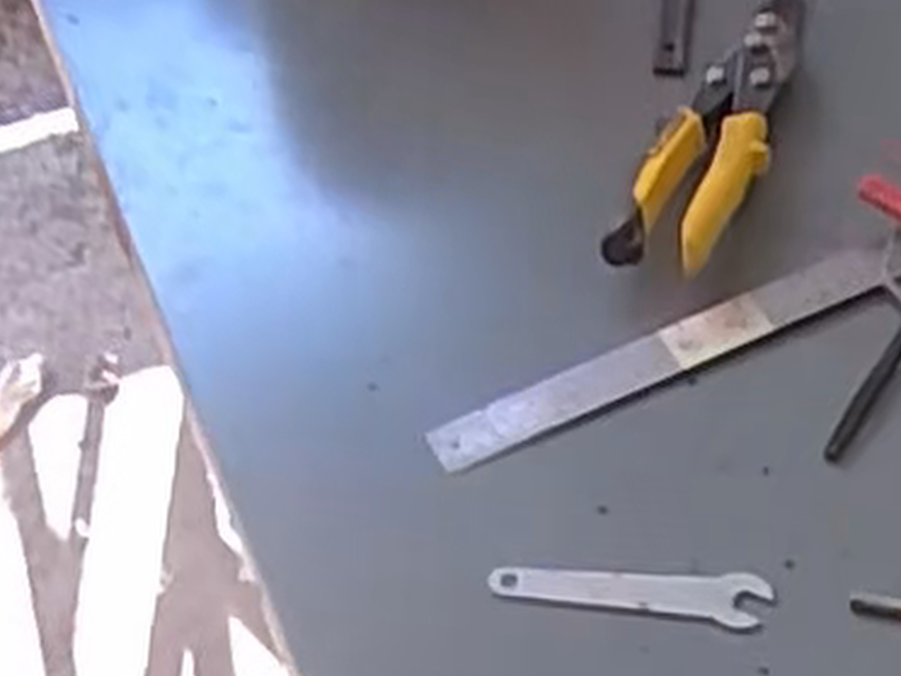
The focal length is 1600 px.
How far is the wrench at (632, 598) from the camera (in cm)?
65.7
